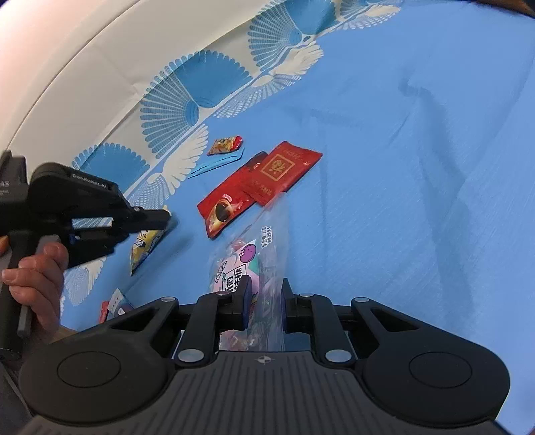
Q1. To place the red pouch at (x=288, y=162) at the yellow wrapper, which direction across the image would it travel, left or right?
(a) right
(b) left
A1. b

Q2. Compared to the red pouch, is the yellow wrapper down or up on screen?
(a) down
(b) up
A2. a

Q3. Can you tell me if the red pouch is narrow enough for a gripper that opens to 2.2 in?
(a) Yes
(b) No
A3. b

